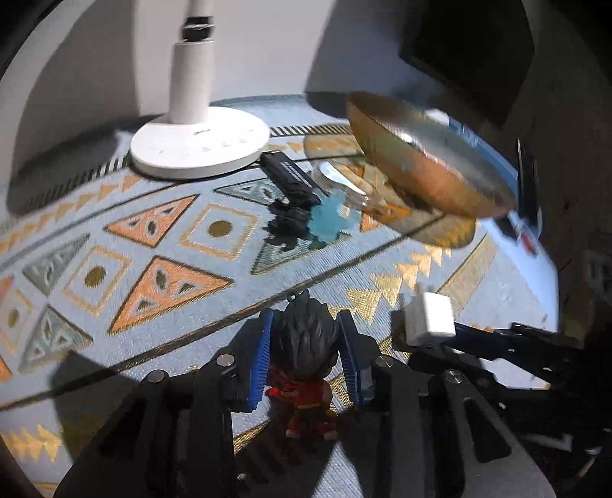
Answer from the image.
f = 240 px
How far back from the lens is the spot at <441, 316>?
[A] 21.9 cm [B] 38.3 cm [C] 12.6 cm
[C]

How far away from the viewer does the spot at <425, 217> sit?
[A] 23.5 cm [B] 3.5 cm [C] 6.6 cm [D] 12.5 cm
[A]

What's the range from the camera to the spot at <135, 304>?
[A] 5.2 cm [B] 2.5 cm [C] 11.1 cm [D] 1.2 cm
[C]

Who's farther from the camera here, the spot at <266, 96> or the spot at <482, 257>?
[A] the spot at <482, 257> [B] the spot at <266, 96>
[B]

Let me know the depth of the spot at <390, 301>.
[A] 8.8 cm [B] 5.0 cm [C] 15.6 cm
[C]

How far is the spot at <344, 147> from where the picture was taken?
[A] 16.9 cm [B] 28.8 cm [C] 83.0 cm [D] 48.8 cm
[B]

